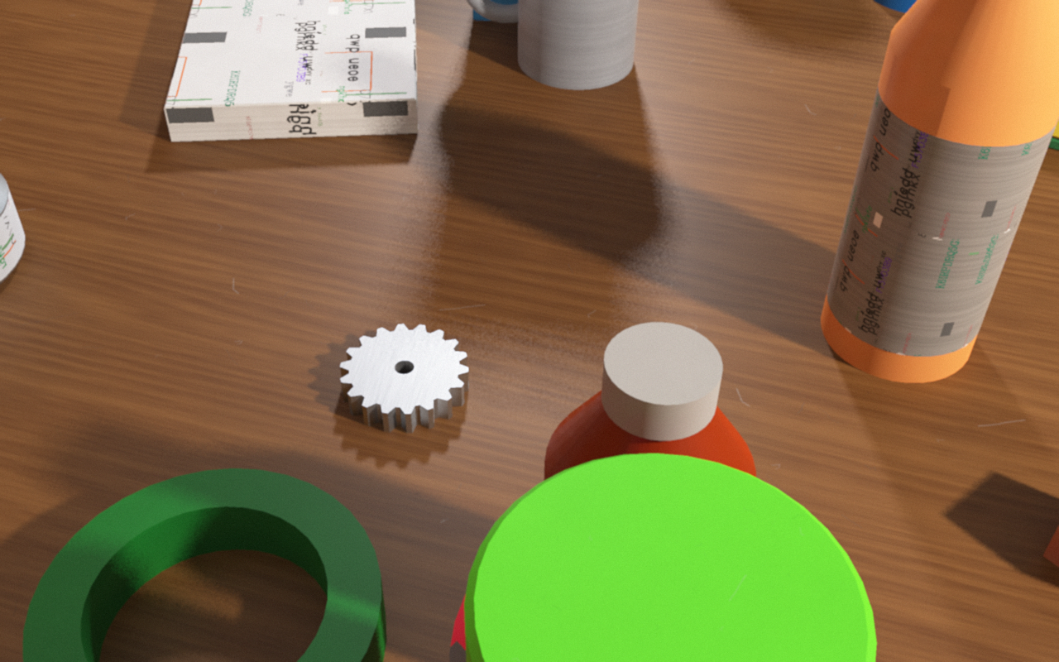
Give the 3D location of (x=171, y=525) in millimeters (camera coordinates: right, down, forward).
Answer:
(-121, 66, 394)

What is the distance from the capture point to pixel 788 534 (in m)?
0.241

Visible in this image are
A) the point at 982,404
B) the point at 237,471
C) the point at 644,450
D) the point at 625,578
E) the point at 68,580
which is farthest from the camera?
the point at 982,404

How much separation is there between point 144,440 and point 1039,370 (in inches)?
14.24

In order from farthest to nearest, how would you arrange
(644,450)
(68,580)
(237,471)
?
1. (237,471)
2. (68,580)
3. (644,450)

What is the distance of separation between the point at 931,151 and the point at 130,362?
1.055ft

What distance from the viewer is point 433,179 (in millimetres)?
577

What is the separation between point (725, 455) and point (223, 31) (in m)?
0.444

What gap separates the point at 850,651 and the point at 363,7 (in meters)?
0.528

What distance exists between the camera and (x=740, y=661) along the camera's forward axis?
0.219m

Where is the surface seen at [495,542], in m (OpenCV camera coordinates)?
(-0.007, 0.043, 0.238)

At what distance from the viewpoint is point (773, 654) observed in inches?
8.67

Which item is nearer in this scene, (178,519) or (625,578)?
(625,578)

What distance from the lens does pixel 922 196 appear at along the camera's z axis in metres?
0.419

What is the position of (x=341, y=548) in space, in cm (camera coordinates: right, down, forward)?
(-6.2, 7.1, 38.3)

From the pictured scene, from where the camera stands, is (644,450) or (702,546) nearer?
(702,546)

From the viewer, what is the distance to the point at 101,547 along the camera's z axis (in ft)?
1.253

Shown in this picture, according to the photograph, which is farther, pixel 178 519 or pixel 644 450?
pixel 178 519

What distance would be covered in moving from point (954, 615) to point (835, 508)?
5.5 cm

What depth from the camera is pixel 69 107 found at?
2.036 ft

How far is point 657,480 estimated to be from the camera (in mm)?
251

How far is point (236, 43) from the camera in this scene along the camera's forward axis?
63.0cm

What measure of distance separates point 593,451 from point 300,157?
0.335 m
